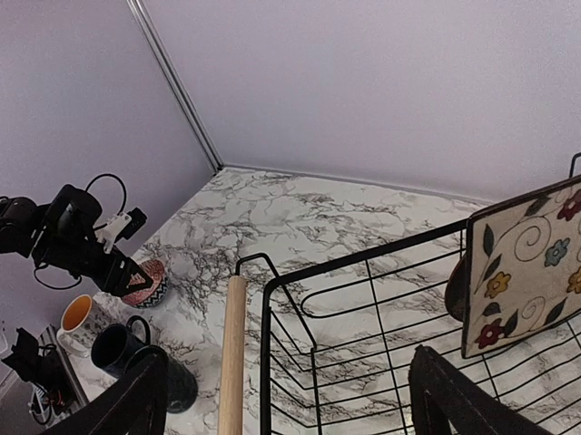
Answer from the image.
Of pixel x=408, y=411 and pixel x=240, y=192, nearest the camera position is pixel x=408, y=411.
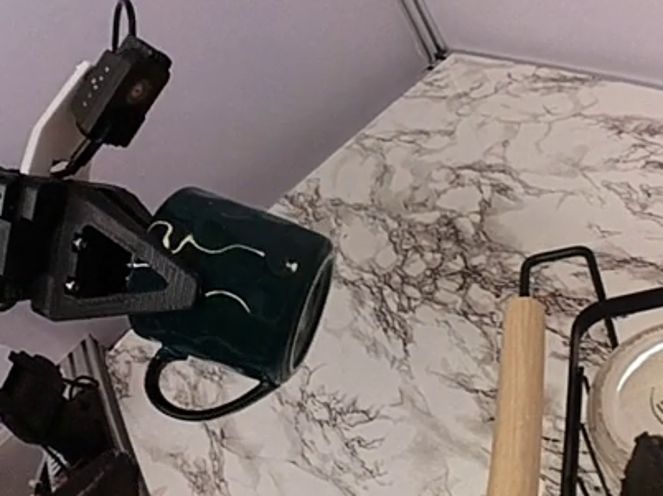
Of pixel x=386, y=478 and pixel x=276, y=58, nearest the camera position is pixel x=386, y=478.
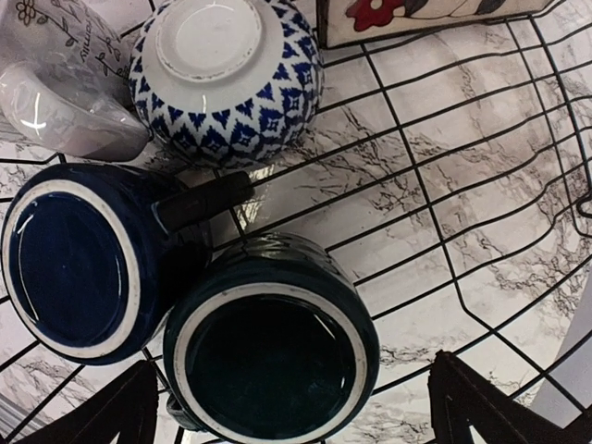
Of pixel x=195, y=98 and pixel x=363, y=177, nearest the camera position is pixel x=195, y=98.
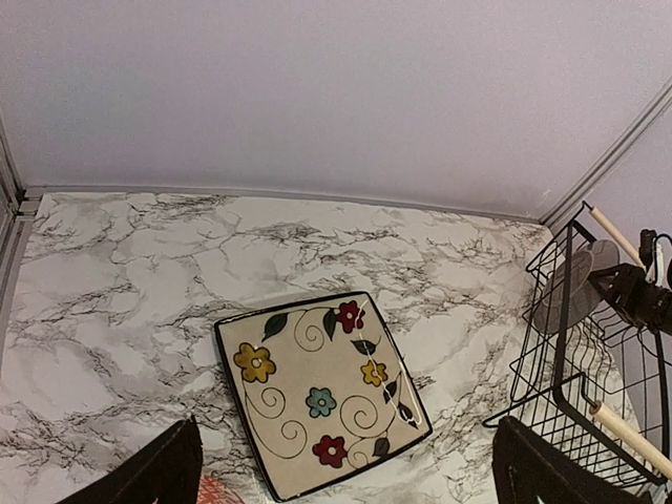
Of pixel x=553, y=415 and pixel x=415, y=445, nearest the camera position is pixel x=415, y=445.
